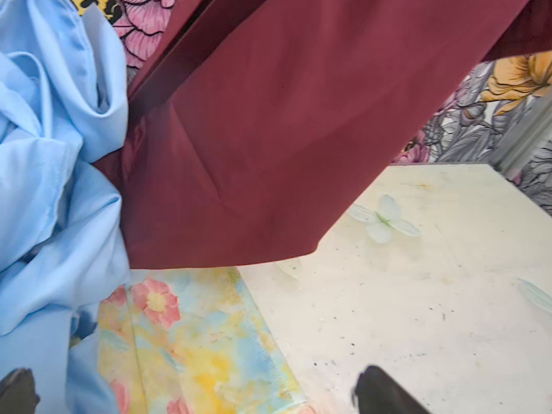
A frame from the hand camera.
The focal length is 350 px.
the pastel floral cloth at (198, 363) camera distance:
31 cm
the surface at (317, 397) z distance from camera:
34 cm
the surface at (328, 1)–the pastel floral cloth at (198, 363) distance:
28 cm
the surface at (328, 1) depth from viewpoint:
17 cm
